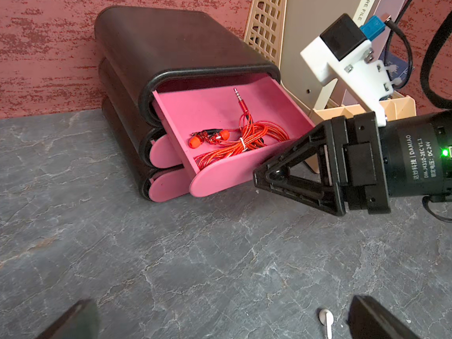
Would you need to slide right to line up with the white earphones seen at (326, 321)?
Yes
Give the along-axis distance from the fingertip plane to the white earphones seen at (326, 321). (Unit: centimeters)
12.9
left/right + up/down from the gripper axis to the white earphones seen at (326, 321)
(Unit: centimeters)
11.5 to the right / 20.0 down
